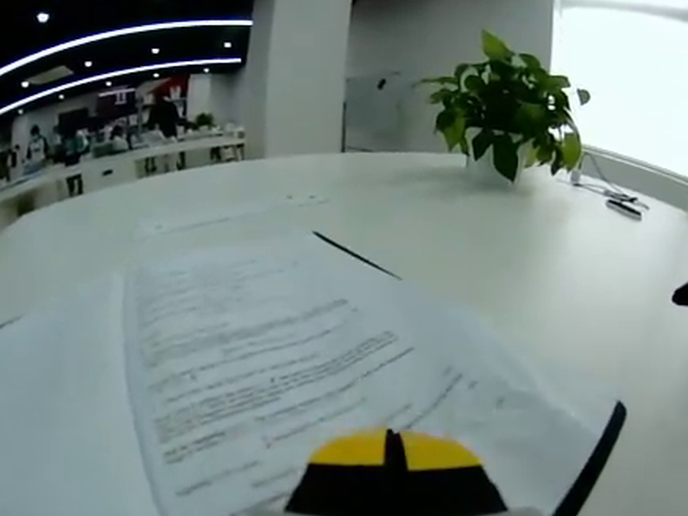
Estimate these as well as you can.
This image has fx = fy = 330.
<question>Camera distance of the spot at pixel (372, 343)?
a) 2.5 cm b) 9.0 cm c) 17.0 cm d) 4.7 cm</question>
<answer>c) 17.0 cm</answer>
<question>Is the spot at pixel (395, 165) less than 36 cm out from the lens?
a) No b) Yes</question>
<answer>a) No</answer>
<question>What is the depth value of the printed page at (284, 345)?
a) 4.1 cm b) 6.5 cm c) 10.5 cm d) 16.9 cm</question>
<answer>d) 16.9 cm</answer>
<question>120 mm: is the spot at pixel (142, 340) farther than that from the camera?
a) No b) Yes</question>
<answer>b) Yes</answer>
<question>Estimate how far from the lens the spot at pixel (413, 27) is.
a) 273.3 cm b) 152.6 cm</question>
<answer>a) 273.3 cm</answer>
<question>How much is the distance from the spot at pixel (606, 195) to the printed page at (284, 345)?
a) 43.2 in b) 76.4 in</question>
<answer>a) 43.2 in</answer>
